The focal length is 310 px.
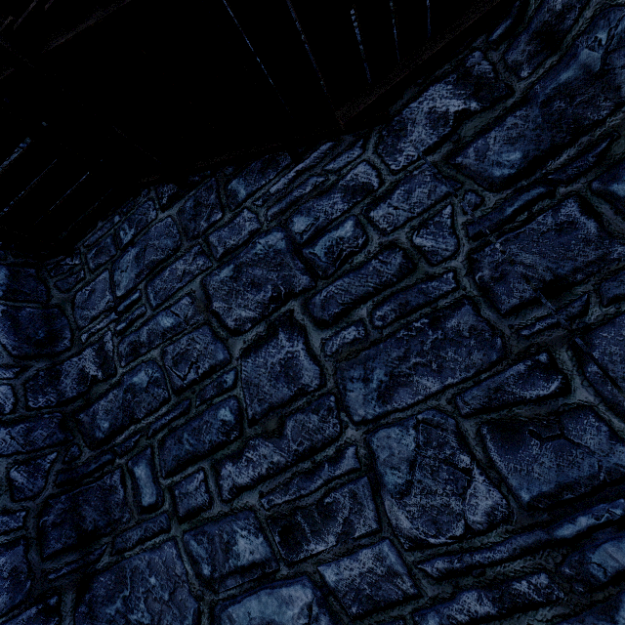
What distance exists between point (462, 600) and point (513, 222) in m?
2.54

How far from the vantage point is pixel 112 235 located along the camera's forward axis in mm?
4090

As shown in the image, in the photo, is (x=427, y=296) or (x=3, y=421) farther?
(x=3, y=421)

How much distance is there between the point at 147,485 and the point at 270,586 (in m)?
1.51

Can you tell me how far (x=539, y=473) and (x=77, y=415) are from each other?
4438mm

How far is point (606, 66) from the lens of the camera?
2.08 meters

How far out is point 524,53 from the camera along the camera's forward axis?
2418 millimetres

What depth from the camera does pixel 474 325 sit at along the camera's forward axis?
88.4 inches

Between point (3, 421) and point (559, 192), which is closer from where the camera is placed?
point (559, 192)

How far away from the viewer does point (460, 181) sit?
8.16 ft

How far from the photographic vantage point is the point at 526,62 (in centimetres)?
241

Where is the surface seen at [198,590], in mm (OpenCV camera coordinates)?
(-969, 2367, 2662)

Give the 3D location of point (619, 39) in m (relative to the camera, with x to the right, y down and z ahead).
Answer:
(1.93, -1.72, 1.97)

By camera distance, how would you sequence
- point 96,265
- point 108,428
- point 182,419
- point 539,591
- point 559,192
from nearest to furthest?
point 539,591 → point 559,192 → point 182,419 → point 108,428 → point 96,265

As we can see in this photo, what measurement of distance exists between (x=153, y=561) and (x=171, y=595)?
1.07ft

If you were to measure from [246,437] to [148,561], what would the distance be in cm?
154

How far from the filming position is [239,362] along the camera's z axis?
295 centimetres

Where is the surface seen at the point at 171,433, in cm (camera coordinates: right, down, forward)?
(-140, 120, 310)

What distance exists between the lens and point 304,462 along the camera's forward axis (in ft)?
8.29

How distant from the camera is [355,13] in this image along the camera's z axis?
216 centimetres

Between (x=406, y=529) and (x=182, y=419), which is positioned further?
(x=182, y=419)

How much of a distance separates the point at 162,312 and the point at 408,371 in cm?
267

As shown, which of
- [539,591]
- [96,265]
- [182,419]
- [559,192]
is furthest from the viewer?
[96,265]
